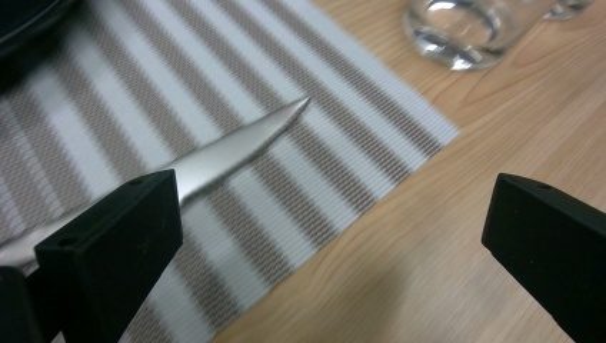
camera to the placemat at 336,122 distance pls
149 mm
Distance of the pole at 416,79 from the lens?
not found
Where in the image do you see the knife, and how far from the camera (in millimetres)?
236,146, 134 mm
